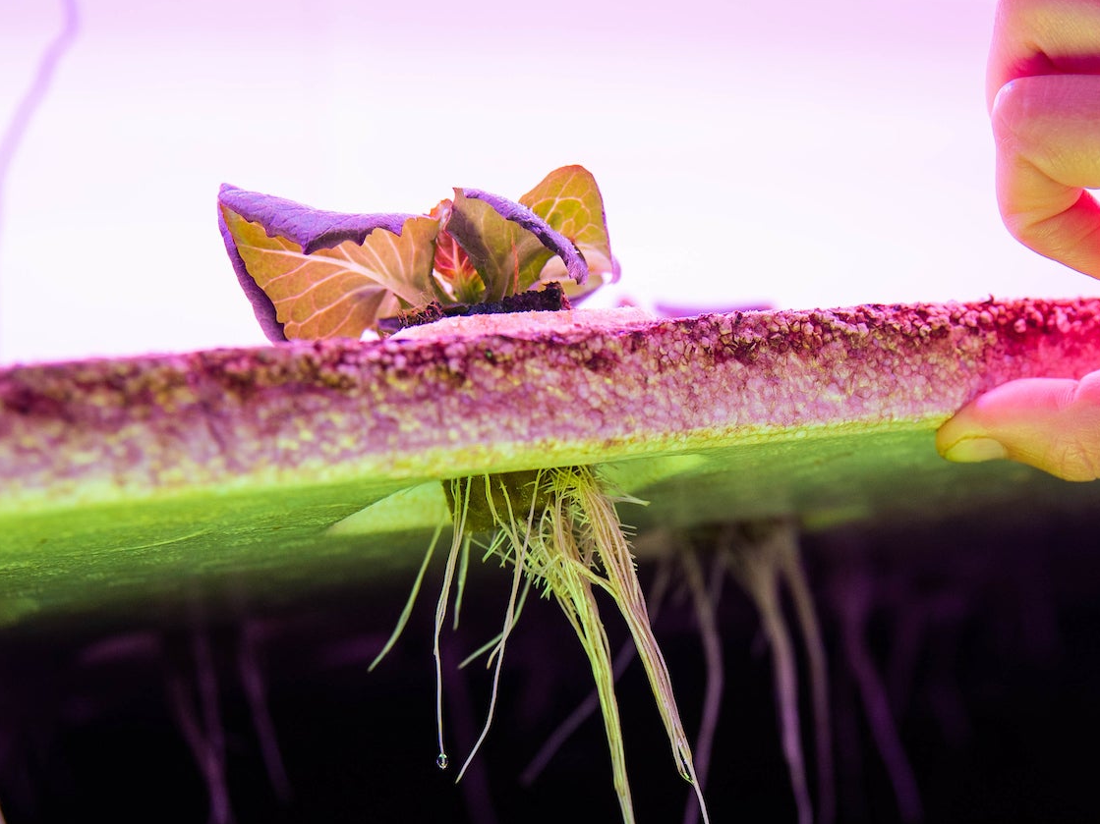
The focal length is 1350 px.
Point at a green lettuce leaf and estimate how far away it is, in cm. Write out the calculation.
Location: (337, 274)
Edge pixels: (246, 269), (432, 277)
Size in the image = √((432 - 246)² + (277 - 269)²) = 186 px
True size ≈ 4.1 cm
Distance from the camera = focal length · true size / size in the image = 1350 · 4.1 / 186 = 29.8 cm
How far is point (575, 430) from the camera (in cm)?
25.4
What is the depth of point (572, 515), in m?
0.327
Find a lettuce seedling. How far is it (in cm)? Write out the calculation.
Location: (415, 255)
Edge pixels: (236, 269), (608, 242)
Size in the image = √((608 - 236)² + (269 - 242)²) = 373 px
True size ≈ 8.2 cm
Distance from the camera = focal length · true size / size in the image = 1350 · 8.2 / 373 = 29.7 cm
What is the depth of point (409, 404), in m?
0.241
